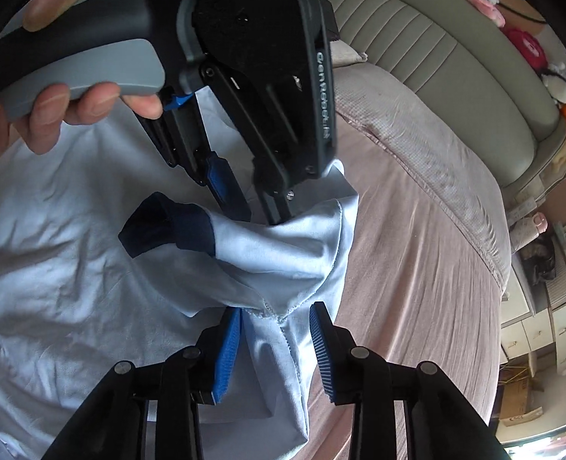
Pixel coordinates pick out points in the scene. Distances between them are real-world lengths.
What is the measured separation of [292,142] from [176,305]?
0.369 ft

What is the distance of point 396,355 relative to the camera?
179 millimetres

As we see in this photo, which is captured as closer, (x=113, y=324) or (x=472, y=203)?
(x=113, y=324)

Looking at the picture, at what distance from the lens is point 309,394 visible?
136 millimetres

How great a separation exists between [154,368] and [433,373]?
3.70 inches

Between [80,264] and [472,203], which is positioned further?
[472,203]

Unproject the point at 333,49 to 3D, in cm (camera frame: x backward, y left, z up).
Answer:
(-50.0, -14.1, 50.6)

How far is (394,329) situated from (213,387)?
0.636 ft

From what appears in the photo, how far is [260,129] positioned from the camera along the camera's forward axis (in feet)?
0.300

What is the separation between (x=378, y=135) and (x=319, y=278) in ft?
1.183

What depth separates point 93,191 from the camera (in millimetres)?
146

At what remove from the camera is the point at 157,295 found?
0.132 metres

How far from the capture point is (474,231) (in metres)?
0.376

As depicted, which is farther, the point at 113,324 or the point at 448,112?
the point at 448,112

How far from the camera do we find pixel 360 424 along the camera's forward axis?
0.040 m

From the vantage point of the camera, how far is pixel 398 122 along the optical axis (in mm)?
398

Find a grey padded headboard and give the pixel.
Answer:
[448,51]

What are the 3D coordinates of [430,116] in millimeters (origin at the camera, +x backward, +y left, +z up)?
(-519, -423, 331)
